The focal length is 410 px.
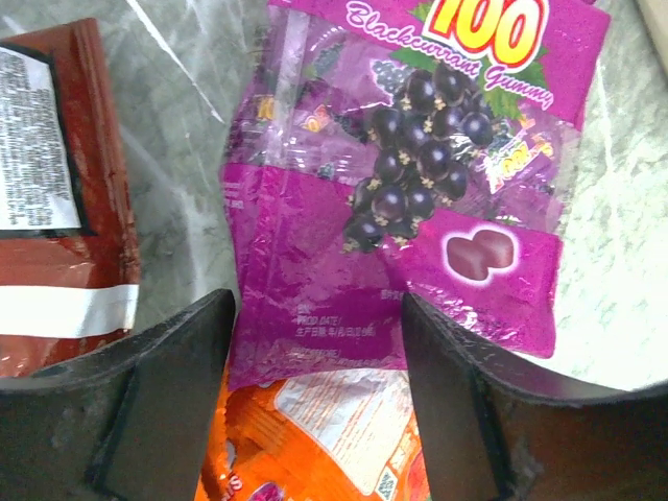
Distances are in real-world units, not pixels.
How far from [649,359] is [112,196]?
35.4cm

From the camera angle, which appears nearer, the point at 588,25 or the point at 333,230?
the point at 333,230

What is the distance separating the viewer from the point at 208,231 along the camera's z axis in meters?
0.18

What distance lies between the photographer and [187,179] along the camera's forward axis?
173 mm

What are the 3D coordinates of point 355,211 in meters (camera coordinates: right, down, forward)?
(0.008, -0.014, 0.142)

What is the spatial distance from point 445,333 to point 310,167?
0.07m

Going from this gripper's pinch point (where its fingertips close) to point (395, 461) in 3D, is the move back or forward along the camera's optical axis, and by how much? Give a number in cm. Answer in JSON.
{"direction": "forward", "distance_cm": 3.5}

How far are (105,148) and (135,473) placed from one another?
4.19 inches

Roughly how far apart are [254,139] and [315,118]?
0.071 feet

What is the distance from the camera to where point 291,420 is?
159 millimetres

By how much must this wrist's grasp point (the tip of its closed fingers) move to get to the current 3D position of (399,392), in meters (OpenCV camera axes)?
(0.030, 0.047, 0.043)

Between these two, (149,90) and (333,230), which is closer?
(333,230)

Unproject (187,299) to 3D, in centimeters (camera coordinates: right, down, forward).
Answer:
(-6.4, 2.0, 17.9)

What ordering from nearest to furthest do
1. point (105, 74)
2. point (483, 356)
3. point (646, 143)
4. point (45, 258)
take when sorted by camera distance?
point (483, 356)
point (45, 258)
point (105, 74)
point (646, 143)

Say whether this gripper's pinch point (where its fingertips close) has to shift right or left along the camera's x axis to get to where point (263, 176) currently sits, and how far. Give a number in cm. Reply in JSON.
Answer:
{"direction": "left", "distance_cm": 2.3}

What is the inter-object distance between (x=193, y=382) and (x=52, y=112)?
0.09m

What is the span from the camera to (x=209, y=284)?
0.18 m

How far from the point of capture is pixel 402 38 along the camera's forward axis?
14.2 centimetres

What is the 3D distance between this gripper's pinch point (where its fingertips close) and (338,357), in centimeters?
1.9

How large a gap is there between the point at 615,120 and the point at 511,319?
17.8cm

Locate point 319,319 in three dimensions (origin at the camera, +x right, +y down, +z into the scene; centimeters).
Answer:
(-0.4, 2.2, 13.6)

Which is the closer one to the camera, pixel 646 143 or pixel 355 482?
pixel 355 482

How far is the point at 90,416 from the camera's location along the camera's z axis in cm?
6.3

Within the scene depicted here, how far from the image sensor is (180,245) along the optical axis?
175 mm

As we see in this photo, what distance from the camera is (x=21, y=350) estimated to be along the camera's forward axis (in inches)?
4.73

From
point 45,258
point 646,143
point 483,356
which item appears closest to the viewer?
point 483,356

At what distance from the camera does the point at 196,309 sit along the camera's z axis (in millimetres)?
122
